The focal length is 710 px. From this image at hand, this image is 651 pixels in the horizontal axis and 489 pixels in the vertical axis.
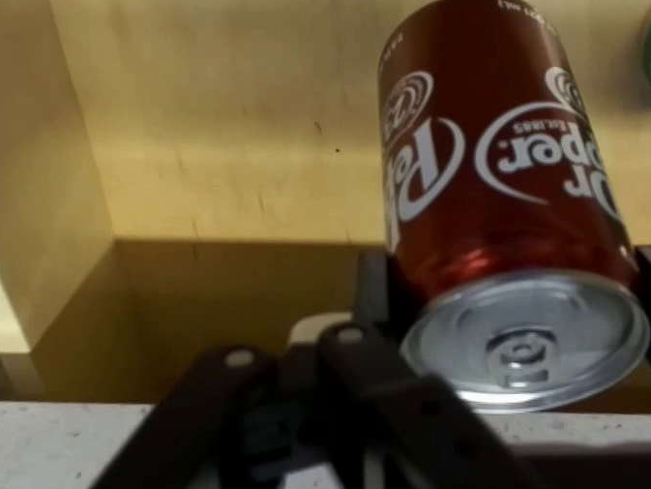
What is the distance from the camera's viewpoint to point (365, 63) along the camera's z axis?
0.937ft

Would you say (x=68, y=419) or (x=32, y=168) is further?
(x=32, y=168)

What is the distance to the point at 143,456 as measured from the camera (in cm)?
9.7

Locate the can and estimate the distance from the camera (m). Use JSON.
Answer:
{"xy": [496, 134], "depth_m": 0.158}

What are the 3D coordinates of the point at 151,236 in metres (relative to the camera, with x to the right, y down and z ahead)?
(-0.085, -0.004, 0.355)

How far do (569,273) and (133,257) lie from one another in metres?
0.269

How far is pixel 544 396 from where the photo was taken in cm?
16.1

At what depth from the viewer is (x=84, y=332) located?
0.323m

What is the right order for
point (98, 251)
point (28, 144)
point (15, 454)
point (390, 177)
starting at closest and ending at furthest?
point (390, 177) < point (15, 454) < point (28, 144) < point (98, 251)

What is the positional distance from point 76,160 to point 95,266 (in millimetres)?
51

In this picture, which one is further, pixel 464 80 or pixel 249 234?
pixel 249 234

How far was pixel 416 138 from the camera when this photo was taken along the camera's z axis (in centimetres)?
17.0

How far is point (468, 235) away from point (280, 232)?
0.209 meters

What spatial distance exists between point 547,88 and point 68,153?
0.210 m

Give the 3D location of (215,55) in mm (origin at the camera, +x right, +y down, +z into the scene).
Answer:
(-45, -77, 290)

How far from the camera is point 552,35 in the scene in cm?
19.5

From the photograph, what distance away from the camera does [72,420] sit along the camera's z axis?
246mm

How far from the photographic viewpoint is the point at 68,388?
0.309m
